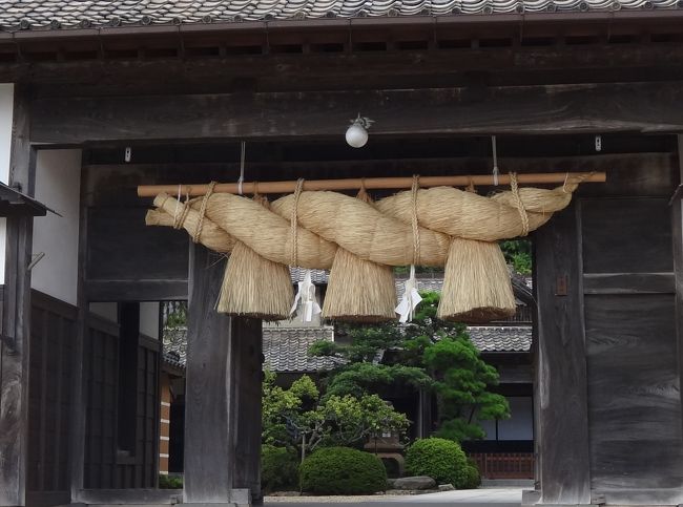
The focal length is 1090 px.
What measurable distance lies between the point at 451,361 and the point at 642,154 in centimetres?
1277

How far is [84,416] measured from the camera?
28.8 feet

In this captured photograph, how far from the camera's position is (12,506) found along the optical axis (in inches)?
291

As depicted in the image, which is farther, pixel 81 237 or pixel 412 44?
pixel 81 237

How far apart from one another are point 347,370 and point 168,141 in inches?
539

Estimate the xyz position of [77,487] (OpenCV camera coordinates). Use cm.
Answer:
(-210, 186, 864)

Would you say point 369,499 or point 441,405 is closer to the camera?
point 369,499

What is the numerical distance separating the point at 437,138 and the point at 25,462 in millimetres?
3685

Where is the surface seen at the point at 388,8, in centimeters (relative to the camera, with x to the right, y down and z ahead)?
(31, -163, 723)

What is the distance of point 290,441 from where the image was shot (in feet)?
63.5

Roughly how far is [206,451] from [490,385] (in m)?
15.7

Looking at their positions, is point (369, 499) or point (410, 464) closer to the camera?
point (369, 499)

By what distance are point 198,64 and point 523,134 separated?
7.64ft

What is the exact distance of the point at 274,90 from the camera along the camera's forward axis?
7805 mm

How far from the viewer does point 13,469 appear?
7.44 metres

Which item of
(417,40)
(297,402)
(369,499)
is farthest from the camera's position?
(297,402)

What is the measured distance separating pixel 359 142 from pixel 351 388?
1327 centimetres

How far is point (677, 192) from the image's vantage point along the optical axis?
7.80m

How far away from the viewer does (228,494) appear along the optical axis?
8.35 metres

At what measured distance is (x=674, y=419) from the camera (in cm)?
820

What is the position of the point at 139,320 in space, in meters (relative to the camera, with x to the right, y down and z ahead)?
(-2.02, 0.67, 10.87)

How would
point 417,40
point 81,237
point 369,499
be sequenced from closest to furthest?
point 417,40 → point 81,237 → point 369,499

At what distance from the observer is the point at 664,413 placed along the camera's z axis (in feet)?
26.9
